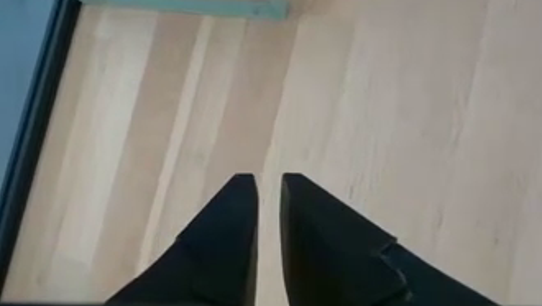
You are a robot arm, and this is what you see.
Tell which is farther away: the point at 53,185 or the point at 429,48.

The point at 53,185

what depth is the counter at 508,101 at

Approx. 15.3 in

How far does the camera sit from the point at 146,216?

Approx. 18.7 in

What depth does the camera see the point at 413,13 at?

Approx. 16.4 in

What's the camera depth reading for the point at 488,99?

Approx. 15.5 in

